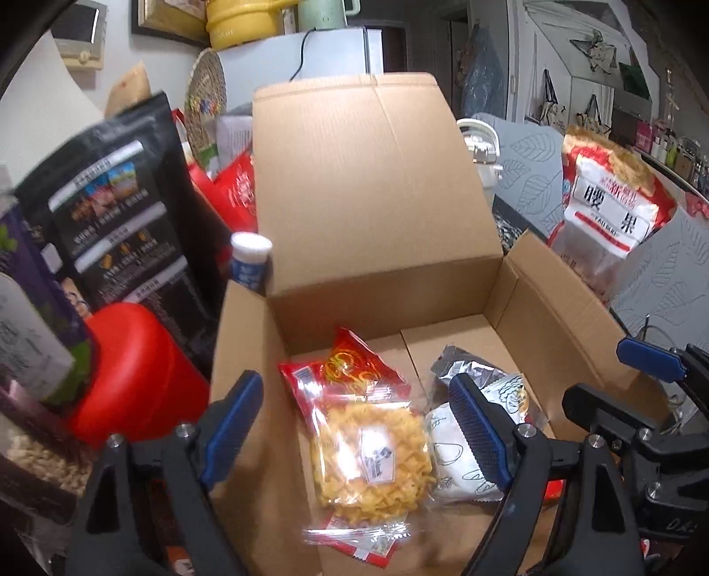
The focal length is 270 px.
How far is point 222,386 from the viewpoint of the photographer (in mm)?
132

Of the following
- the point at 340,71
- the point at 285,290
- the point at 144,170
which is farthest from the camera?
the point at 340,71

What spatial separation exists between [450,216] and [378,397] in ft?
0.579

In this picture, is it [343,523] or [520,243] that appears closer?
[343,523]

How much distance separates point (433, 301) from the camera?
10.48 inches

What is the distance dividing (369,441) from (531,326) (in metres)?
0.182

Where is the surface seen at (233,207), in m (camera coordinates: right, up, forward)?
(-0.102, 0.079, 0.206)

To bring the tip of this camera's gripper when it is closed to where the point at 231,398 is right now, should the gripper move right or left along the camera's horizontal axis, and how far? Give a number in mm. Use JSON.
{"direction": "left", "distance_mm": 46}

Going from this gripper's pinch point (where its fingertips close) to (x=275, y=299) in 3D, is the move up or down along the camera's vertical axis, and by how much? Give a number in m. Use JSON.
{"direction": "up", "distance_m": 0.035}

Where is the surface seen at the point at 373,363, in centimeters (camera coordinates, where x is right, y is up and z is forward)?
(1.7, -5.5, 22.7)

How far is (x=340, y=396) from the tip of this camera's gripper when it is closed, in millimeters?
76

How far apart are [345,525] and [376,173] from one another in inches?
11.55

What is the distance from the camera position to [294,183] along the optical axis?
0.227 metres

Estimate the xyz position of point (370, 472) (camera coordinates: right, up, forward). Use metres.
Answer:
(0.011, -0.115, 0.154)

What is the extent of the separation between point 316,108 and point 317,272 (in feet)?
0.598

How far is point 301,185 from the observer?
0.227m

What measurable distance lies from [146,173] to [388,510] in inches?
11.42

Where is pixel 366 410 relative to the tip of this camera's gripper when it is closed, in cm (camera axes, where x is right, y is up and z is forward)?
(0.9, -4.4, 5.2)

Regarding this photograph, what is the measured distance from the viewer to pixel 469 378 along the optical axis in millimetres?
104

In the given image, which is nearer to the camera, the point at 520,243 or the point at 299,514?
the point at 299,514

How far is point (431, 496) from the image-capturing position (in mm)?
155

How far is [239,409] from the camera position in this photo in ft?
0.288

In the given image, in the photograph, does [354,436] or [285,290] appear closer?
[354,436]

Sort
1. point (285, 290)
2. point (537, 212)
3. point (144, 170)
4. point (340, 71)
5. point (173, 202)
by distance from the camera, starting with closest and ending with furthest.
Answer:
point (144, 170)
point (173, 202)
point (285, 290)
point (537, 212)
point (340, 71)

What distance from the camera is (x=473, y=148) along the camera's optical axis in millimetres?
384

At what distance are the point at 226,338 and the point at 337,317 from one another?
0.374ft

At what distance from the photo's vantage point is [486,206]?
0.245m
